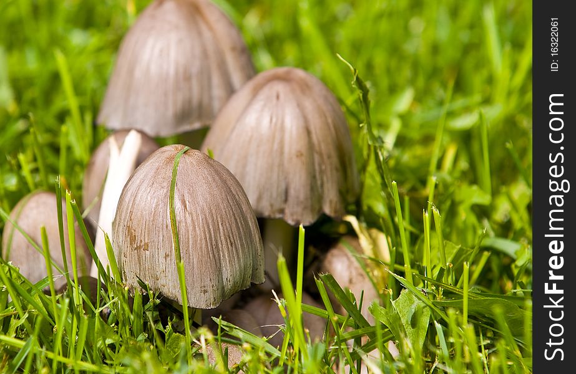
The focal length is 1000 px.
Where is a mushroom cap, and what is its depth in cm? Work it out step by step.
Location: (197, 224)
Opposite edges: (137, 168), (238, 290)
Span in pixels = √((238 - 137)² + (290 - 168)²) = 158 px
Physical span ≈ 4.3 cm
Distance = focal length × physical span / span in pixels = 1000 × 4.3 / 158 = 27.2 cm
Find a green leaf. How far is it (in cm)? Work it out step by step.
Location: (412, 316)
Opposite edges: (404, 290), (422, 345)
Span in pixels = √((422 - 404)² + (345 - 290)²) = 58 px
Physical span ≈ 1.7 cm
Distance = focal length × physical span / span in pixels = 1000 × 1.7 / 58 = 29.3 cm
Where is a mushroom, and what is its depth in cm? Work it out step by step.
Location: (286, 153)
Opposite edges: (269, 71), (276, 282)
Span in pixels = √((276 - 269)² + (282 - 71)²) = 211 px
Physical span ≈ 6.6 cm
Distance = focal length × physical span / span in pixels = 1000 × 6.6 / 211 = 31.3 cm
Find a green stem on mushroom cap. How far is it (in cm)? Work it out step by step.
Location: (178, 255)
Opposite edges: (174, 158), (189, 363)
Span in pixels = √((189 - 174)² + (363 - 158)²) = 206 px
Physical span ≈ 5.5 cm
Distance = focal length × physical span / span in pixels = 1000 × 5.5 / 206 = 26.7 cm
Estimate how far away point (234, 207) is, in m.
0.273
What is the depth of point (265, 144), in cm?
30.9
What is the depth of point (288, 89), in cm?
31.3
